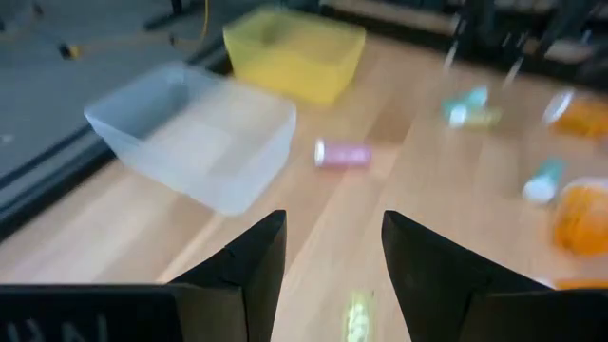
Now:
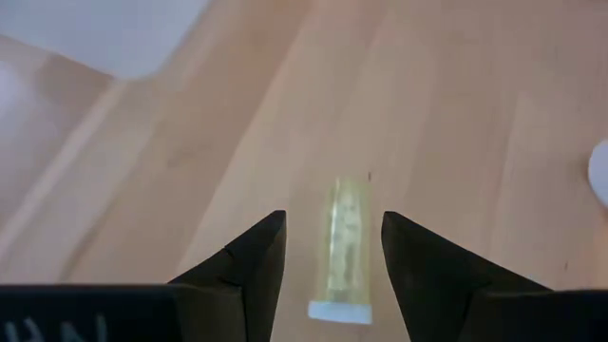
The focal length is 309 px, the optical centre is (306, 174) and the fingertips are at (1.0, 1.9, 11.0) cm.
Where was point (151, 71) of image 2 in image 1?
[241, 212]
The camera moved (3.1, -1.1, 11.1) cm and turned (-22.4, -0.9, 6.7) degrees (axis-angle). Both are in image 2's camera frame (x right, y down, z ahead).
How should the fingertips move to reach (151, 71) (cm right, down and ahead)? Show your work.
In image 1: (241, 212)
Lens distortion: small
Without the rotation = (241, 212) rotated by (22.4, 0.9, -6.7) degrees = (242, 97)
Shift in x = 242 - 151 = 91 px
Pixels from centre = 242 - 306 = -64 px
Depth = (focal length * move right - pixels from centre * move ahead) / shift = (309 * 3.1 - (-64) * 11.1) / 91 = (957.9 - (-710.4)) / 91 = 1668.3 / 91 = 18.3 cm
Right of the camera = (x - centre x) * depth / focal length = (151 - 306) * 18.3 / 309 = -9.2 cm
Down from the camera = (y - centre y) * depth / focal length = (71 - 174) * 18.3 / 309 = -6.1 cm
From the fingertips = (right, down, depth) - fingertips = (-9.2, -6.1, 18.3) - (1.0, 1.9, 11.0) = (-10.2, -8.0, 7.3) cm
If I closed now, would that point be between the fingertips? no
